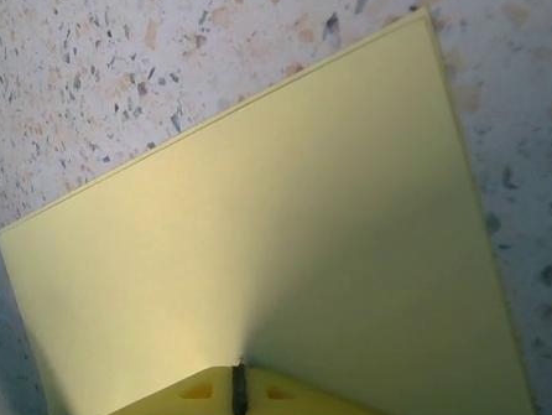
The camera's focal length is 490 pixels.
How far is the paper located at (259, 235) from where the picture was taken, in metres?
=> Roughly 0.083 metres.
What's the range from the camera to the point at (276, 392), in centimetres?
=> Close to 8.0 centimetres.
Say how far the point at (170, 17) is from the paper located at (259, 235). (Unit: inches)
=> Roughly 1.7 inches in a straight line.
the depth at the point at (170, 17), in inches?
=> It's about 3.4 inches away.
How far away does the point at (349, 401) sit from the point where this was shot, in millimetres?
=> Depth: 76 millimetres.
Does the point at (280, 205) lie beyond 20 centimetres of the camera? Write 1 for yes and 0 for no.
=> 0
